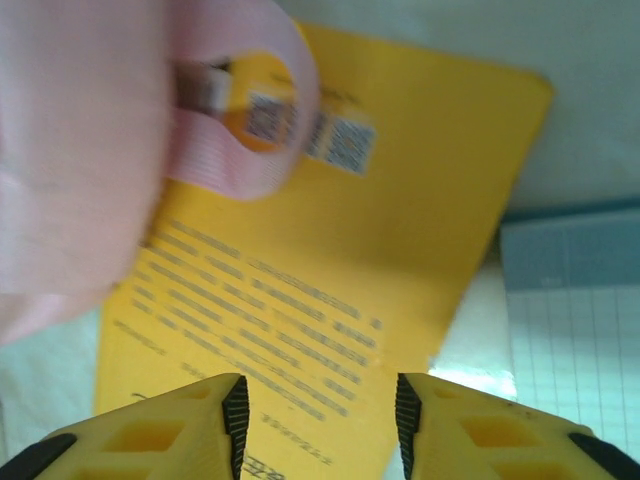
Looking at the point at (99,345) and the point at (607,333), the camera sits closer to the point at (607,333).
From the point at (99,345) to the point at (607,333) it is 20.5 cm.
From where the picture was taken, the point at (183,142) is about 13.3 cm away.
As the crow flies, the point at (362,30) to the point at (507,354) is 11.0 cm.
